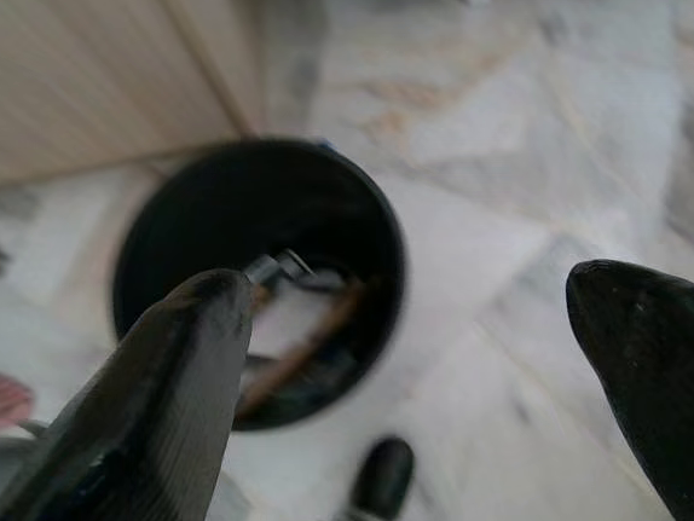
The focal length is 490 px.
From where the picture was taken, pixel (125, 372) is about 6.4 centimetres away.
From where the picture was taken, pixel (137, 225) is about 50.3 centimetres away.
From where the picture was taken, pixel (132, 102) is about 69.1 centimetres away.
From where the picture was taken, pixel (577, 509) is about 62.0 centimetres away.
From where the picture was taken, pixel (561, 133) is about 76.2 centimetres away.
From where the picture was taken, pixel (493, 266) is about 71.0 centimetres away.
